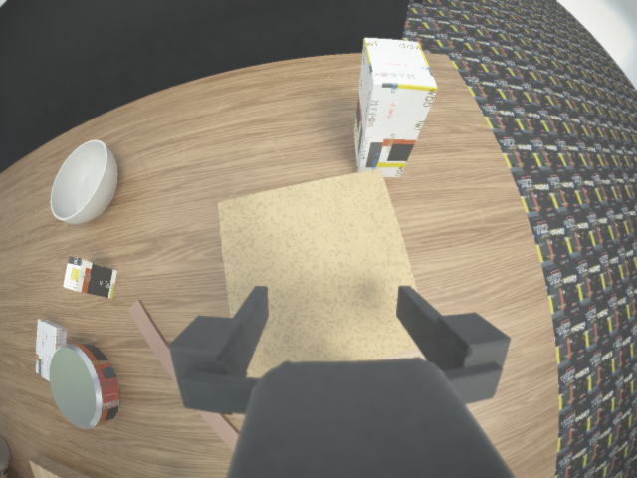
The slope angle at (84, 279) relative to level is 90°.
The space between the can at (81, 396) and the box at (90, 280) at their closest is 5.2 cm.
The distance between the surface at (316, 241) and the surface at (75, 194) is 30.2 cm.
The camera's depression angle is 73°.
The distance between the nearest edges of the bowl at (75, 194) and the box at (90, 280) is 4.7 cm.
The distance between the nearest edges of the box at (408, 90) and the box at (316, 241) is 0.9 cm.
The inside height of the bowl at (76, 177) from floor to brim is 3.4 cm.
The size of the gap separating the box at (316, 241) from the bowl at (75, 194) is 13.5 cm.
